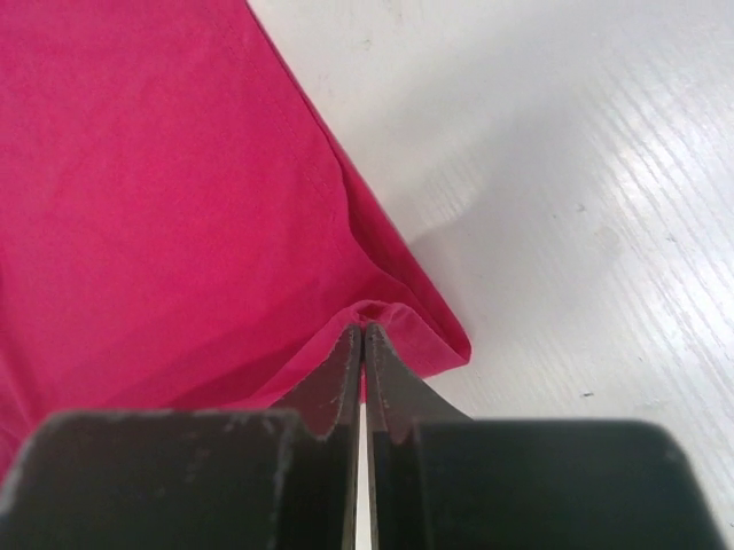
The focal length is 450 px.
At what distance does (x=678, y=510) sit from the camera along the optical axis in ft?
0.096

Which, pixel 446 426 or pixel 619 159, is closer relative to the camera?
pixel 446 426

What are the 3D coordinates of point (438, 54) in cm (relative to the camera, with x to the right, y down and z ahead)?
(2.9, -9.3, 18.2)

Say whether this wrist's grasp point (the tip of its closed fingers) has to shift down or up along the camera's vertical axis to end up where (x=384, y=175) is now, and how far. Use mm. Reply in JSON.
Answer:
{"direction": "up", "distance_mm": 66}

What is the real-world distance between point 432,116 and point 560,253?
0.079 m

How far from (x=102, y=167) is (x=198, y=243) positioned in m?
0.081

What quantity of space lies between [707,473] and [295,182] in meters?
0.222

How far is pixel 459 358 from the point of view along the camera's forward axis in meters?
0.214

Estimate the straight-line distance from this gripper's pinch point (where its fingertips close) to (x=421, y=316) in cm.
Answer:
7.0

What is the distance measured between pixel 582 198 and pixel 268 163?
14.4 cm

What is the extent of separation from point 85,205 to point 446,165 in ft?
0.762

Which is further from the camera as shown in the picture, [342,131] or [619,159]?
[342,131]

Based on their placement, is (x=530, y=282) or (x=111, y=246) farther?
(x=111, y=246)

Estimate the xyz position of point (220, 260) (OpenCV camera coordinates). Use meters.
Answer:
(-0.083, -0.012, 0.250)

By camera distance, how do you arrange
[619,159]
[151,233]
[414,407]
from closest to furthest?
[414,407] < [619,159] < [151,233]

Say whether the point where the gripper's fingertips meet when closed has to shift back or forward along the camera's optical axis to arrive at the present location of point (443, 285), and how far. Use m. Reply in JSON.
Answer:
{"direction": "forward", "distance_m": 0.061}

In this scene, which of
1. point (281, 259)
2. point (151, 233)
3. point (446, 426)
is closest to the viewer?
point (446, 426)

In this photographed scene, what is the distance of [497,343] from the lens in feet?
0.681

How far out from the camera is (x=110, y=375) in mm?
319

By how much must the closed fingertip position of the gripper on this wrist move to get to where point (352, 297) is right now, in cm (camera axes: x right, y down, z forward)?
(-0.6, -1.0, 7.3)

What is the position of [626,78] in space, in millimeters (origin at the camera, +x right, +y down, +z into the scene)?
(93, -73, 160)

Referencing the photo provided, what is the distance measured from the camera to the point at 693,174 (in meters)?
0.161

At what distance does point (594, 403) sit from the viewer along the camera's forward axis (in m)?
0.198

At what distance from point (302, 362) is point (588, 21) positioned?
19.7 cm

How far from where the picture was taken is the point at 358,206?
0.212 metres

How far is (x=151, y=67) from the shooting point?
9.21 inches

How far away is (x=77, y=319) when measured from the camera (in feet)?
1.039
